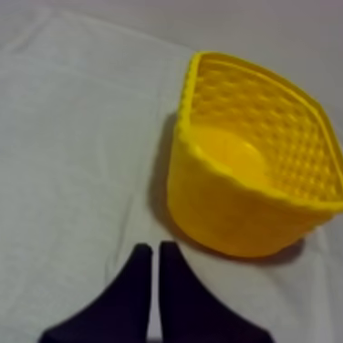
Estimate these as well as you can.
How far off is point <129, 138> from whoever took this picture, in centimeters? 40 centimeters.
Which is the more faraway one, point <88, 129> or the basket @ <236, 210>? Point <88, 129>.
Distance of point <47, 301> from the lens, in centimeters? 25 centimeters.
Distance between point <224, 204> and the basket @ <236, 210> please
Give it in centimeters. 1 centimeter.
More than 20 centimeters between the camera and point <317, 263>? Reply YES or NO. YES.
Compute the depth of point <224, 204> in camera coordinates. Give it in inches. 11 inches.
